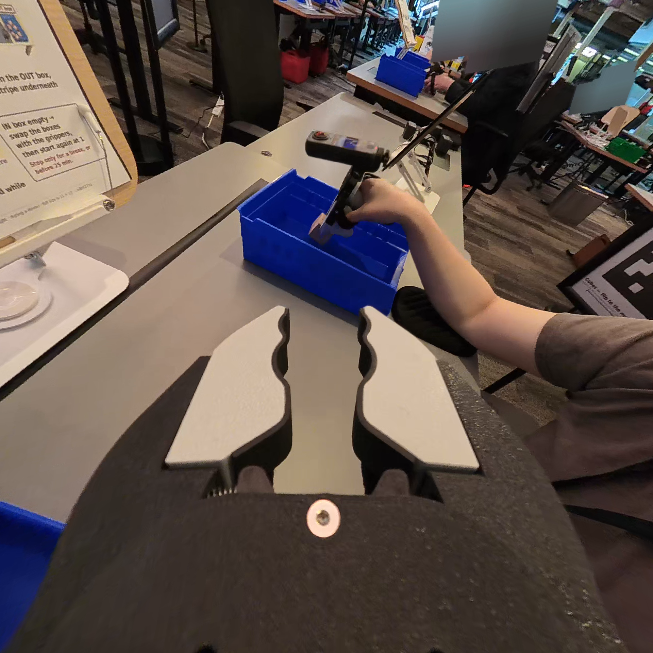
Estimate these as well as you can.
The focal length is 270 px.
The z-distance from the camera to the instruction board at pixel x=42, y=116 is ten inches.
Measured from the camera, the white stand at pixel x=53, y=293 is fourteen inches away.
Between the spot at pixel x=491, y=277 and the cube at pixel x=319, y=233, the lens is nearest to the cube at pixel x=319, y=233.
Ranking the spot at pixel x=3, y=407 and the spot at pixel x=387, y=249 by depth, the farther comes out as the spot at pixel x=387, y=249.
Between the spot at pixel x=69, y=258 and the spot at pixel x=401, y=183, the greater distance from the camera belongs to the spot at pixel x=401, y=183.
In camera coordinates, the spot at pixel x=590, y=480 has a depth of thirteen inches.
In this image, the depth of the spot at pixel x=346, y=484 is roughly thirteen inches.
